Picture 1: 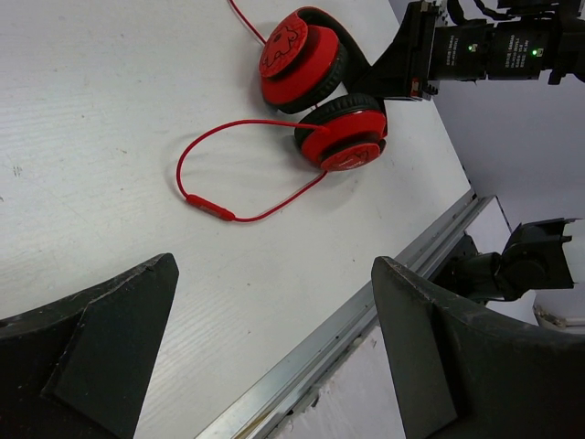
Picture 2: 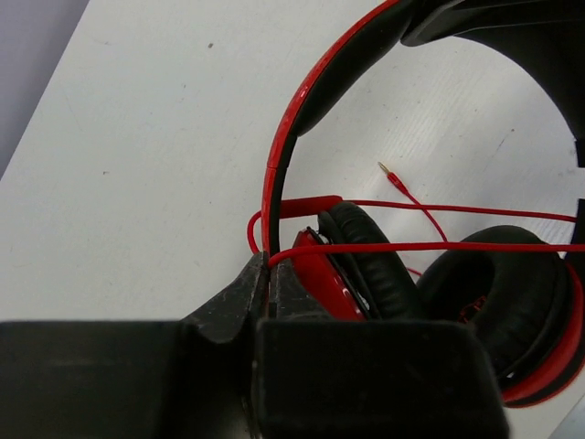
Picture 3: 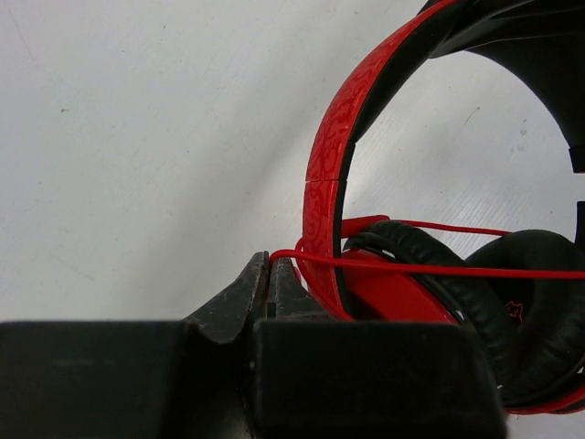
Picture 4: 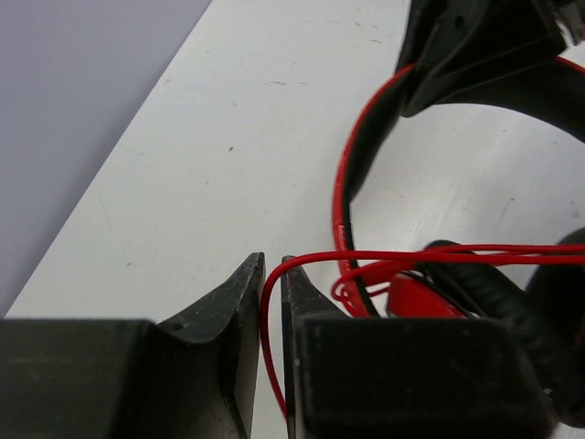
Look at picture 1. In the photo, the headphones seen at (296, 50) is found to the right of the gripper.
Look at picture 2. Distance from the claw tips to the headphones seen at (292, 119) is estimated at 2.3 inches.
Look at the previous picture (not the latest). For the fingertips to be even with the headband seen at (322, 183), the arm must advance 0.7 inches.
